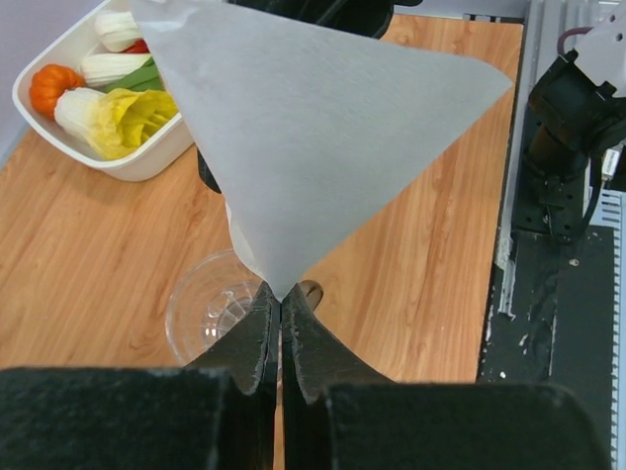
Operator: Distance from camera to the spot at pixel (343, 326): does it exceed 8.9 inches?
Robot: yes
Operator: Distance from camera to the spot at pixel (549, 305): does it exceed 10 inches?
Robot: yes
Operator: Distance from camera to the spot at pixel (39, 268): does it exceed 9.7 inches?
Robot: yes
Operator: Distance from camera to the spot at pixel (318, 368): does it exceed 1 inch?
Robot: yes
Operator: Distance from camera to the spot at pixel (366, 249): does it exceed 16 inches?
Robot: yes
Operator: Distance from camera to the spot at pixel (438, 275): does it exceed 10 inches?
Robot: yes
